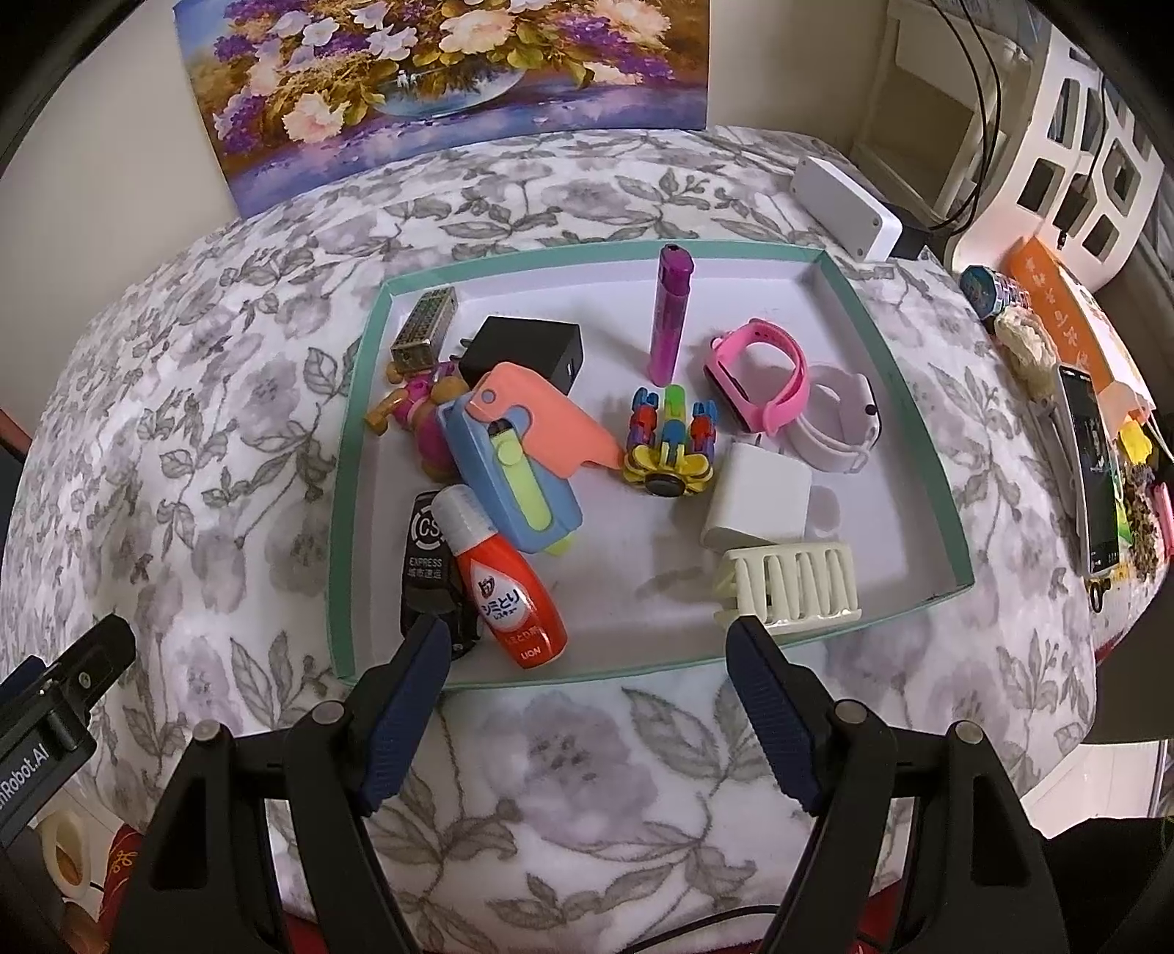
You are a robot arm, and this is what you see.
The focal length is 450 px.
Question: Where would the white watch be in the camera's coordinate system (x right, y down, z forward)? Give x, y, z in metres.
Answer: (0.118, -0.023, 0.186)

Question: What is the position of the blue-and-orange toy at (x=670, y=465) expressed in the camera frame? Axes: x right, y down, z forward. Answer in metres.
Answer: (0.033, -0.015, 0.171)

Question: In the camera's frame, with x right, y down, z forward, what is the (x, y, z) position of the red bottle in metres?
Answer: (-0.028, 0.031, 0.158)

